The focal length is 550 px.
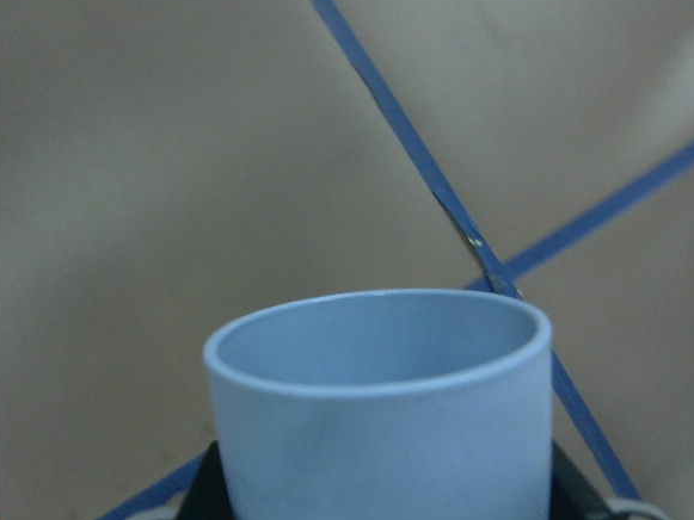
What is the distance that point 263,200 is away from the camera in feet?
0.834

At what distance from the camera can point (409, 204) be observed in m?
0.267

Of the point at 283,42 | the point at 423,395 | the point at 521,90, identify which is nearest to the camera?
the point at 423,395

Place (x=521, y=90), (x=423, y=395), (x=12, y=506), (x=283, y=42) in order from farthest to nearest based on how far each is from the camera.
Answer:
1. (x=521, y=90)
2. (x=283, y=42)
3. (x=12, y=506)
4. (x=423, y=395)

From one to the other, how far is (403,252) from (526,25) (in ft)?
0.459

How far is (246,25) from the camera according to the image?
0.866ft

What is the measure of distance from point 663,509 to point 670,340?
0.271 feet

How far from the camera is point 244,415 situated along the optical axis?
110mm

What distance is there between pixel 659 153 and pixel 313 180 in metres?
0.187

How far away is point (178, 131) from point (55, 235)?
0.070 m

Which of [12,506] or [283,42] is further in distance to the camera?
[283,42]

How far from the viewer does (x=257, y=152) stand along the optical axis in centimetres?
25.7

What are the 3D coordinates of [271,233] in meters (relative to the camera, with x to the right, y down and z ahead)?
(-0.034, -0.012, 0.253)

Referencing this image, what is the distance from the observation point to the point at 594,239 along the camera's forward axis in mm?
283

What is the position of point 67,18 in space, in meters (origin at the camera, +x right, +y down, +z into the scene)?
(-0.127, -0.110, 0.248)

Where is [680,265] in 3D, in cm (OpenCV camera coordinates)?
(17.3, 0.3, 29.1)

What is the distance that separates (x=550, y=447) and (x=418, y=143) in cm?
17.4

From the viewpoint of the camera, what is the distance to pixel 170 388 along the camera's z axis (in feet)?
0.772

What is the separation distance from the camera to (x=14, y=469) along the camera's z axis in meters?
0.220

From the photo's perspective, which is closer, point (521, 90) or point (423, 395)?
point (423, 395)

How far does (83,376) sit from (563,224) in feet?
0.770

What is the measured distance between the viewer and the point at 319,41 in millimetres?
270
